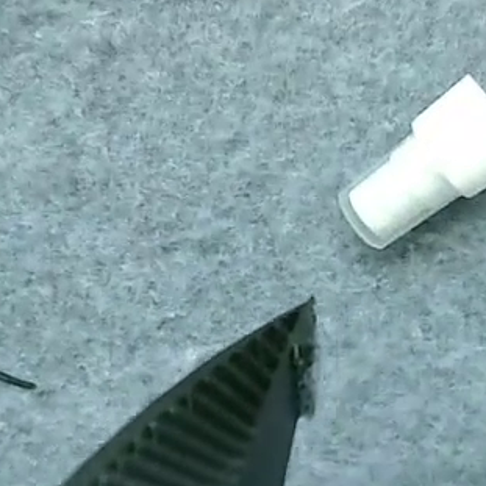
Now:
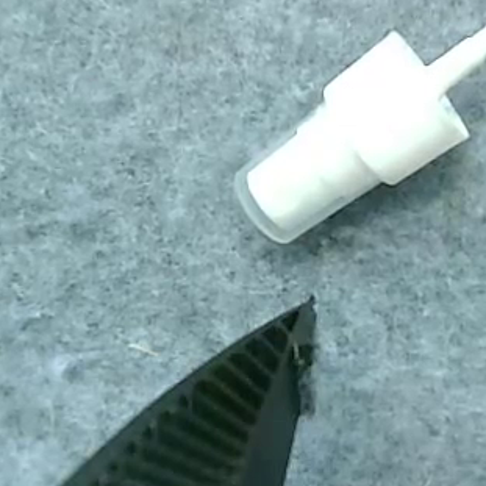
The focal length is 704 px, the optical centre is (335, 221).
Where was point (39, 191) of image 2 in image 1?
[171, 214]
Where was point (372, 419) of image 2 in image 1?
[453, 392]
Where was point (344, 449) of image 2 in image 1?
[430, 417]
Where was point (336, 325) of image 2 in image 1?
[421, 315]
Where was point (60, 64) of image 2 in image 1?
[187, 111]
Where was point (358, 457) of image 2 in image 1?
[442, 424]
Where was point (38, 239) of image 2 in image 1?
[171, 254]
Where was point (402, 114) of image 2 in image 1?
[477, 141]
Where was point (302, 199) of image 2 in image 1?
[395, 212]
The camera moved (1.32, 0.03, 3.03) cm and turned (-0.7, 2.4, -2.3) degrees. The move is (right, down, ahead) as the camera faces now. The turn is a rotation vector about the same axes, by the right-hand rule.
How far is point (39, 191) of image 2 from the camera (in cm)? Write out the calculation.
Same point in image 1: (171, 214)
Lens distortion: small
With the camera's turn undone = (171, 214) rotated by (0.7, -2.4, 2.3) degrees = (140, 198)
Shift in x = 140 - 39 = 101 px
Pixels from centre = 140 - 335 = -195 px
Depth = (focal length * move right - pixels from centre * move ahead) / shift = (704 * 1.32 - (-195) * 3.03) / 101 = (929.28 - (-590.85)) / 101 = 1520.13 / 101 = 15.1 cm
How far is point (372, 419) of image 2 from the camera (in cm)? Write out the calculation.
Same point in image 1: (453, 392)
Lens distortion: small
With the camera's turn undone = (453, 392) rotated by (0.7, -2.4, 2.3) degrees = (416, 386)
Shift in x = 416 - 372 = 44 px
Pixels from centre = 416 - 335 = 81 px
Depth = (focal length * move right - pixels from centre * move ahead) / shift = (704 * 1.32 - 81 * 3.03) / 44 = (929.28 - 245.43) / 44 = 683.85 / 44 = 15.5 cm
